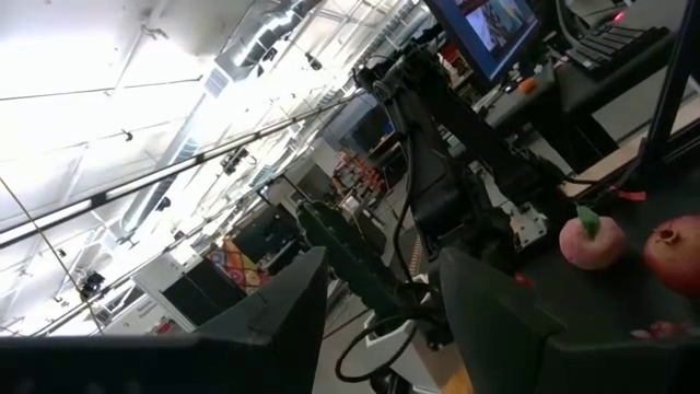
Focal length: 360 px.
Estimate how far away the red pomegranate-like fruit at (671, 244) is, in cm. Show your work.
Physical span ≈ 6.7 cm
Opposite edges: (671, 220), (671, 289)
Apparent span = 289 - 220 = 69 px
Depth = focal length · physical span / apparent span = 360 · 6.7 / 69 = 35.0 cm
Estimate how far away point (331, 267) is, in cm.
50.4
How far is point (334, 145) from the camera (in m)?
5.232
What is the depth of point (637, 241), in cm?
47.0
